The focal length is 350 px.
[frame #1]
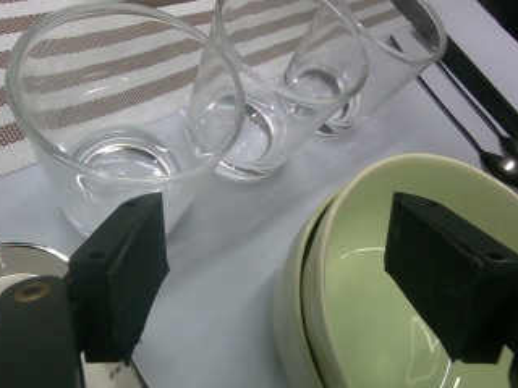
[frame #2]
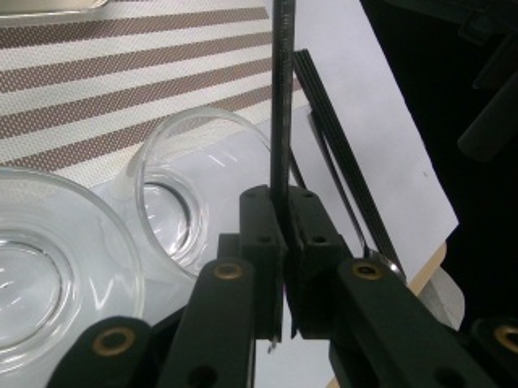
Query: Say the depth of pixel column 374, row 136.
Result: 0.374 m
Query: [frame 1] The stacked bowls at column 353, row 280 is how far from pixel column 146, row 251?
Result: 0.126 m
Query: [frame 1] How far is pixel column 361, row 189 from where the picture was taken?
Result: 0.143 m
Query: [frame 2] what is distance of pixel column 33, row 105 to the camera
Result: 0.178 m
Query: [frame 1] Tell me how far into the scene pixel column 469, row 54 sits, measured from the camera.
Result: 0.396 m
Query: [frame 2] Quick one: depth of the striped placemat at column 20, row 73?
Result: 0.177 m
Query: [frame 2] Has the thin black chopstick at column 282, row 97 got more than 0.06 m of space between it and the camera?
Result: yep
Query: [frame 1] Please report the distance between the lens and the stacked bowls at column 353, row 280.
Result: 0.180 m
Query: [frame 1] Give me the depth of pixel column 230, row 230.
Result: 0.196 m
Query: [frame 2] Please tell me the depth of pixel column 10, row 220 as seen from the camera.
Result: 0.157 m
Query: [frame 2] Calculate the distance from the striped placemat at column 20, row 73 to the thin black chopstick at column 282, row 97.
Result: 0.159 m
